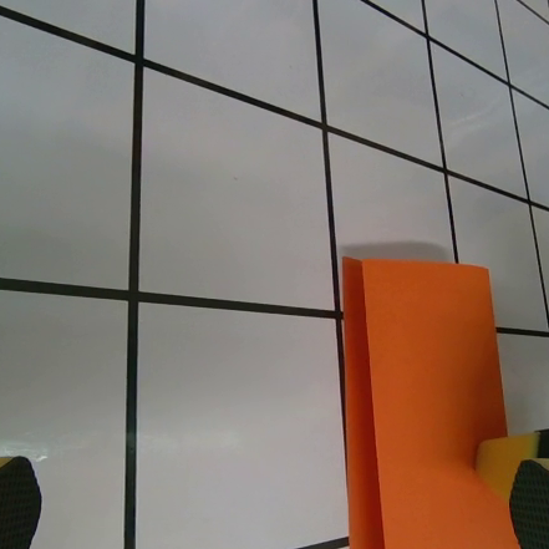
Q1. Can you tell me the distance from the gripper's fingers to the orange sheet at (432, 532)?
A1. approximately 173 mm

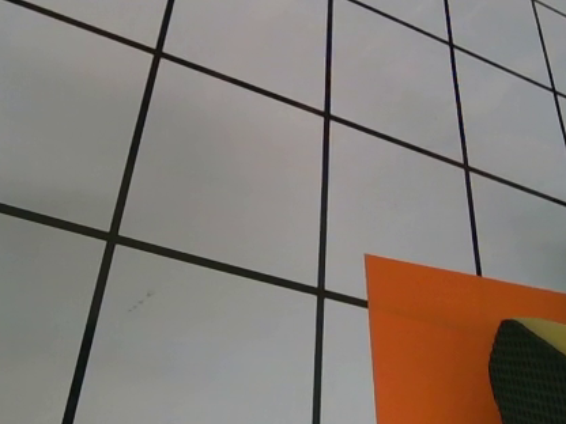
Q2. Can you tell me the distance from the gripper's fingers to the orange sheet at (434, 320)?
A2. approximately 209 mm

